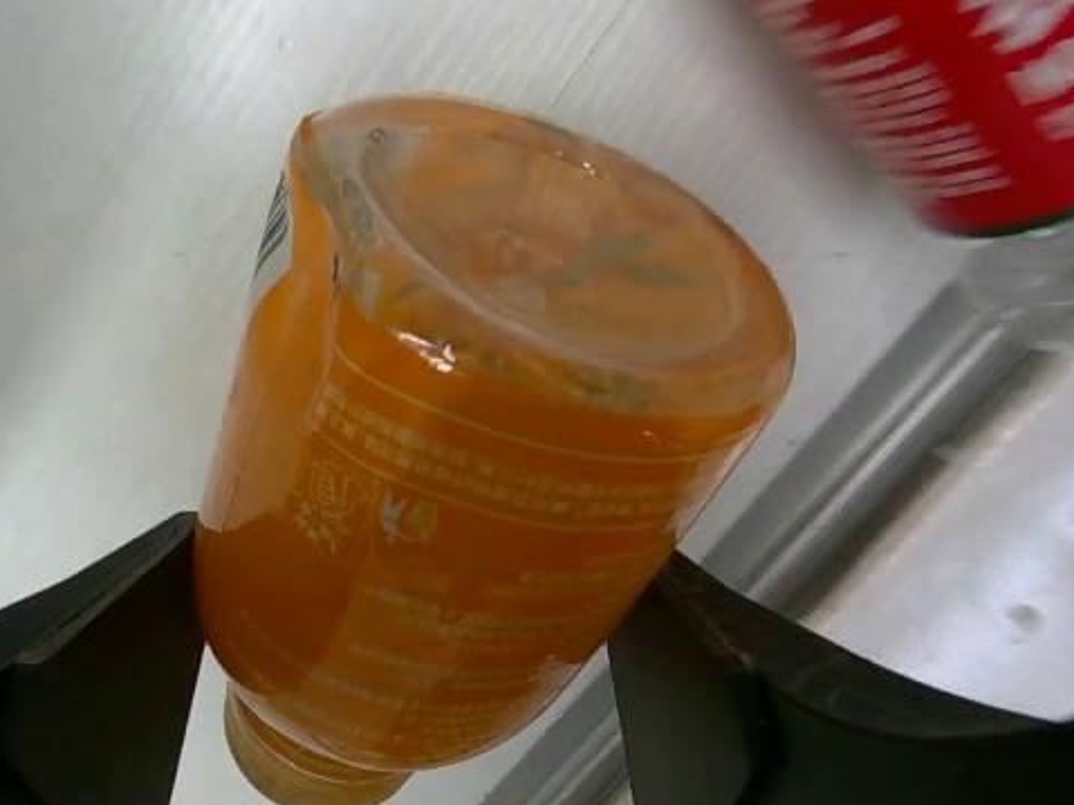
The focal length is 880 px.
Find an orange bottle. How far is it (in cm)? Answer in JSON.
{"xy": [516, 353], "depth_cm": 8.7}
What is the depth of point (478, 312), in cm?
9.0
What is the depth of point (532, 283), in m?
0.102
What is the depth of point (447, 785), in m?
0.237
